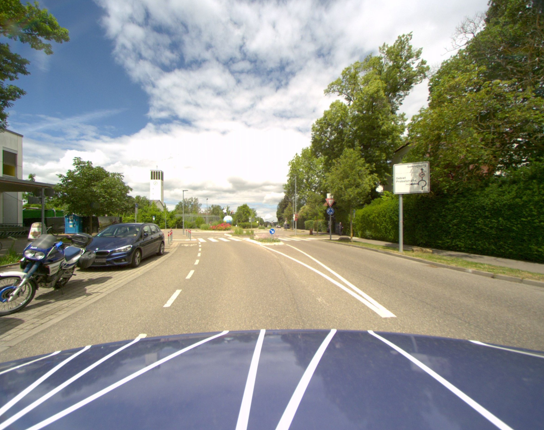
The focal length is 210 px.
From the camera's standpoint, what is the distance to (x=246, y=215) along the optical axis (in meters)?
75.4

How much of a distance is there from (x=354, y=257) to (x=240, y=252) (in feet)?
19.4

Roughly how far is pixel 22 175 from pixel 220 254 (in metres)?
25.5

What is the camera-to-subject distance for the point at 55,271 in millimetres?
3961

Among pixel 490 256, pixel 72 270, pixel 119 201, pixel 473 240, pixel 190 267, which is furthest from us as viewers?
pixel 119 201

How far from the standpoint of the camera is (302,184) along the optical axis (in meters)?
64.2

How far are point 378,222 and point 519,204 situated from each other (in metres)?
10.5

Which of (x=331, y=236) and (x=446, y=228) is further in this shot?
(x=331, y=236)

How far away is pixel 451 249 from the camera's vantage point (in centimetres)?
1206

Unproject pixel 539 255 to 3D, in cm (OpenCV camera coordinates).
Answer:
(1000, 153, 821)

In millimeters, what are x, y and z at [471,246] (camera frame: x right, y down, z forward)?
(9989, 1623, 10883)

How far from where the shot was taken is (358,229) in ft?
78.5

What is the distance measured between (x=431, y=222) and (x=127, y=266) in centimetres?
1605

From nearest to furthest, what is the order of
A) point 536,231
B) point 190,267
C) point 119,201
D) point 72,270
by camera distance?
point 72,270, point 190,267, point 536,231, point 119,201

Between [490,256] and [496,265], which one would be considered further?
[490,256]

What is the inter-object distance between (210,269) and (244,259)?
6.69ft

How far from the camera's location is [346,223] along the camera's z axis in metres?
27.3

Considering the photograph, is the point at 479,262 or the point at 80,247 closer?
the point at 80,247

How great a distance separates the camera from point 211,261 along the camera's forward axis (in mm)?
8928

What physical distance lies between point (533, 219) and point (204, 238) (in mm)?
20924

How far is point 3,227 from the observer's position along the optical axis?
54.7 feet

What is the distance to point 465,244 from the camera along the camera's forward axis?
11.2 m

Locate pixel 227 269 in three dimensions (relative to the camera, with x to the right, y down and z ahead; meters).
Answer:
(-1.61, 1.96, 7.35)
